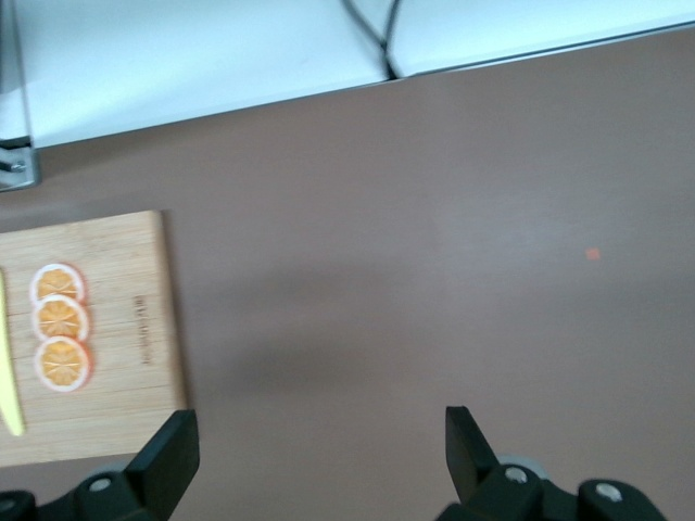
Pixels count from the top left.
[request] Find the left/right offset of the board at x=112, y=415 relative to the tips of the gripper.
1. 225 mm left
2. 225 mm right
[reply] 1.
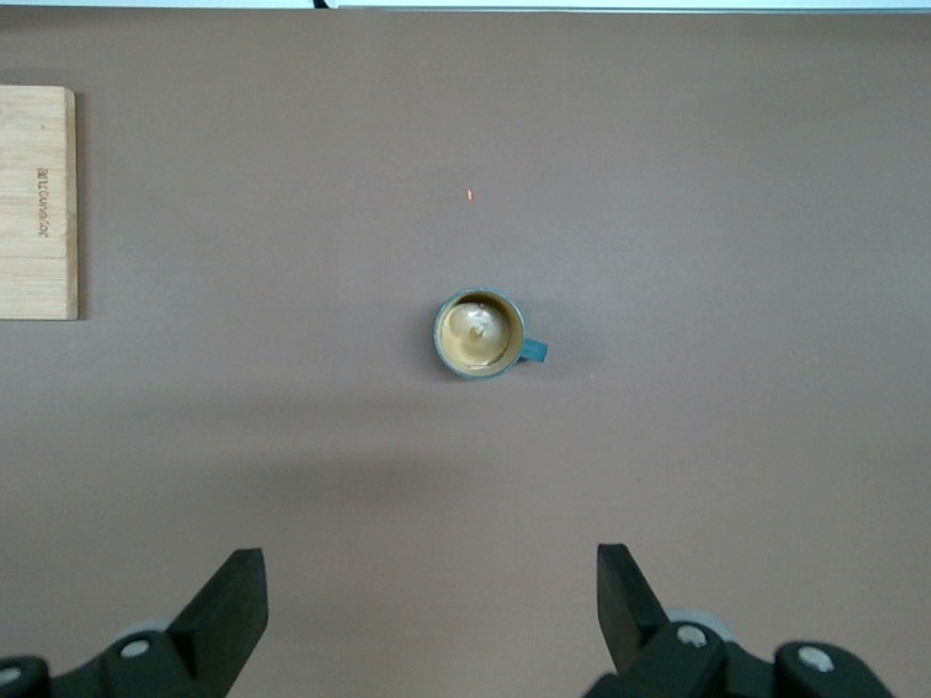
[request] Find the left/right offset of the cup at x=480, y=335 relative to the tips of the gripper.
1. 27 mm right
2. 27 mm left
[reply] 1.
